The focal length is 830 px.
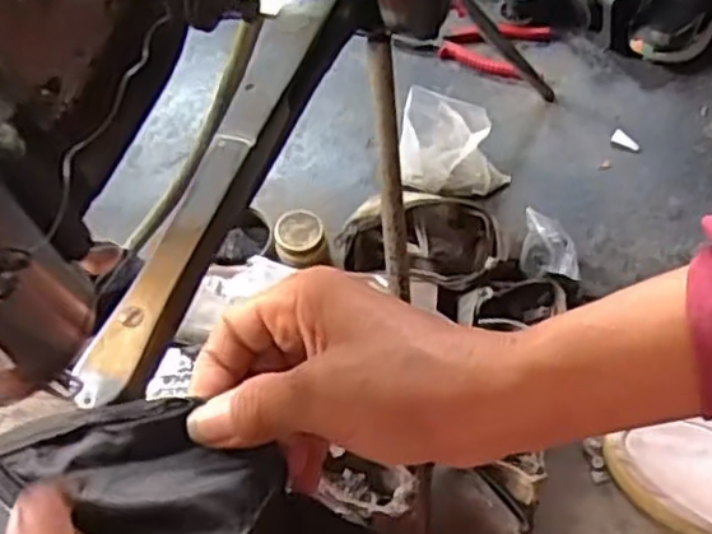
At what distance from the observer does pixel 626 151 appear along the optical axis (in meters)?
0.92

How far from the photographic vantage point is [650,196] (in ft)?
2.90

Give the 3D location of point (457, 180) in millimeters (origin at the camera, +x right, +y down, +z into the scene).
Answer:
(115, -97, 907)

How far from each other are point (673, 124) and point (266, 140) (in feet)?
2.20

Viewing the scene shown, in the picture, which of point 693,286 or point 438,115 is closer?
point 693,286

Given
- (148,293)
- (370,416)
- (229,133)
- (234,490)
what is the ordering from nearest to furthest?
(370,416) → (234,490) → (148,293) → (229,133)

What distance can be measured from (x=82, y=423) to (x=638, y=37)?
82.2 cm

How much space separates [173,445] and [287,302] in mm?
69

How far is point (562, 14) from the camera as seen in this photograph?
100.8cm

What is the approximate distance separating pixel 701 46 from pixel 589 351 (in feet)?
2.58

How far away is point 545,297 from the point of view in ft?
2.58

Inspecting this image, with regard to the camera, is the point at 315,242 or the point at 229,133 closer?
the point at 229,133

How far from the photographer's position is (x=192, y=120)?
985mm

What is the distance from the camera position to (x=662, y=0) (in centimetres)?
96.7

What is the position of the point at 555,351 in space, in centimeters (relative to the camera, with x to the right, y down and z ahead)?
(7.4, 3.1, 30.0)

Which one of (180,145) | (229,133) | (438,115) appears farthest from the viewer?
(180,145)

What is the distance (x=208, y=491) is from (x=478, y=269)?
0.51 m

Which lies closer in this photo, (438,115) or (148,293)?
(148,293)

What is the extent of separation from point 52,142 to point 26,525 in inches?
4.99

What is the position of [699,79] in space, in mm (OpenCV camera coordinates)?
(417, -228, 959)

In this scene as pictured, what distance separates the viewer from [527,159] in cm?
92.8

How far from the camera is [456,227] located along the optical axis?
82.6 cm

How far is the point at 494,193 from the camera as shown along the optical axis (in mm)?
916
